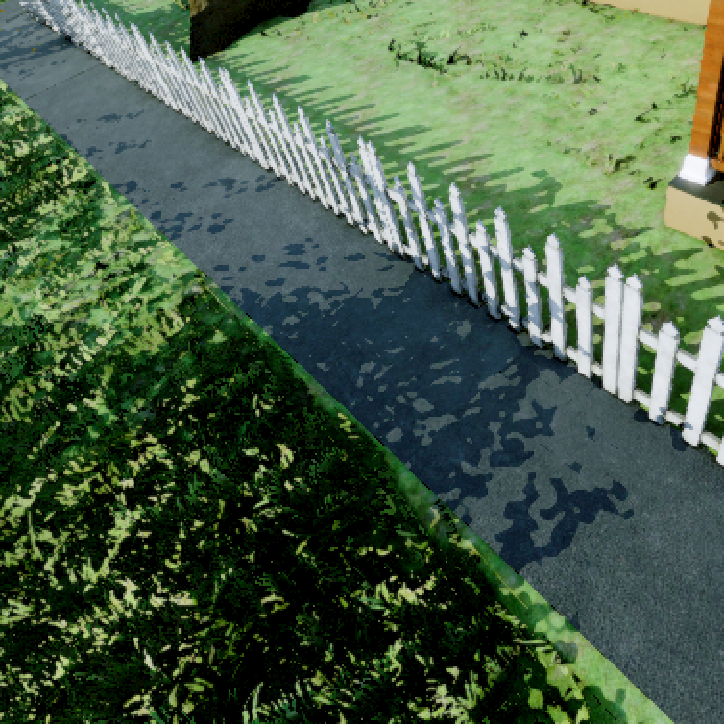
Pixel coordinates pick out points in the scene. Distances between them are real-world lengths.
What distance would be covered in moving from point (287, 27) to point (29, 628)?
24.8 feet

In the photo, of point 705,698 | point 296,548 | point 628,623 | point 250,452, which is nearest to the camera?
point 705,698

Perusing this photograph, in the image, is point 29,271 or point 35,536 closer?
point 35,536

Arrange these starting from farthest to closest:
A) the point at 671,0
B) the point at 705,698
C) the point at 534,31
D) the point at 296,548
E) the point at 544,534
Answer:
the point at 534,31
the point at 671,0
the point at 296,548
the point at 544,534
the point at 705,698

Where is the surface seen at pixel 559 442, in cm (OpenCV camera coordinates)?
(122, 47, 374)

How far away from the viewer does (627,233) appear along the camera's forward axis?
14.7ft

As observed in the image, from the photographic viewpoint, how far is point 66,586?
4.13m

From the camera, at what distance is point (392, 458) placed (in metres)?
4.02

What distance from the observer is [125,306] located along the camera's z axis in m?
5.63

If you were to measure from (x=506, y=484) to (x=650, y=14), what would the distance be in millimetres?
5792

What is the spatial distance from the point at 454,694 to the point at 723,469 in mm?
1846

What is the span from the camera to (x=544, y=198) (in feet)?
16.2

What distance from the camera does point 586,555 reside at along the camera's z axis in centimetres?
334

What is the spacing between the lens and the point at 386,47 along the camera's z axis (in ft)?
23.7

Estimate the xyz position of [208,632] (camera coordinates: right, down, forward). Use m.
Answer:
(-0.77, 1.38, 3.64)

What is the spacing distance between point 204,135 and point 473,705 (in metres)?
6.28

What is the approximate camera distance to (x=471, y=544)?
141 inches

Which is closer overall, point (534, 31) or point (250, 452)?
point (250, 452)

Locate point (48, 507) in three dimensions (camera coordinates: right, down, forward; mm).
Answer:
(-2014, 900, 4544)

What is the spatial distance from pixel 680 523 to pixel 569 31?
5.62 meters

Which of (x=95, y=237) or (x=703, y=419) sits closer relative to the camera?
(x=703, y=419)

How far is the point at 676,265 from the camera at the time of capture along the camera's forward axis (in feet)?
13.7

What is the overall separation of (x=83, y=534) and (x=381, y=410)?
6.47 ft
